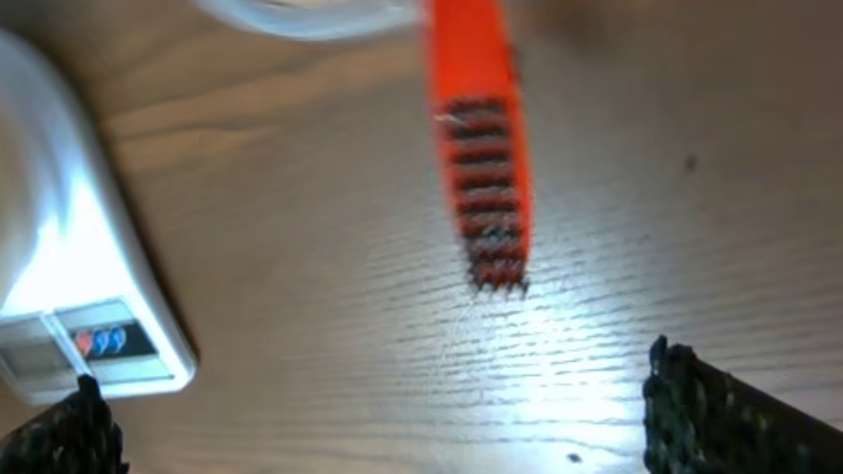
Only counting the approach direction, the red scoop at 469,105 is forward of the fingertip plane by 6.3 centimeters.
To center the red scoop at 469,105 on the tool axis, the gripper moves 2.6 centimeters right and 3.7 centimeters up.
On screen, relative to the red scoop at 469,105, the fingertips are lower.
